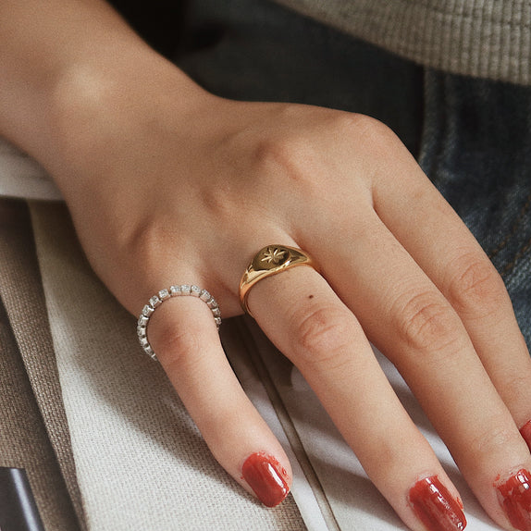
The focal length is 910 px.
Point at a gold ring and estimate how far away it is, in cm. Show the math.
Location: (270, 267)
Opposite edges: (238, 290), (298, 248)
Size in pixels = √((298 - 238)² + (290 - 248)²) = 73 px
Actual size ≈ 1.8 cm
Depth = focal length × actual size / size in pixels = 910 × 1.8 / 73 = 22.4 cm
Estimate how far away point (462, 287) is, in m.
0.229
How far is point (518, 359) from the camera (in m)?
0.225
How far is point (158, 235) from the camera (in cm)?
23.6
